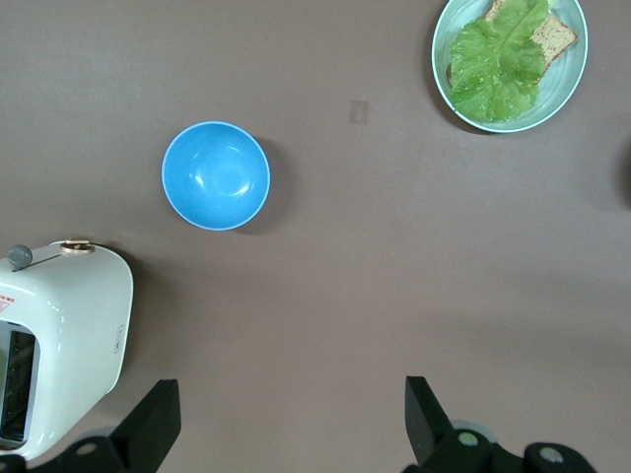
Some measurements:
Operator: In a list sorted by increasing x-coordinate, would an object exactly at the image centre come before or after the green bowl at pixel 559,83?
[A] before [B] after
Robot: [A] before
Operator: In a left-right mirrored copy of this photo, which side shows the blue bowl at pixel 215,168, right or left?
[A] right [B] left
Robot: [A] right
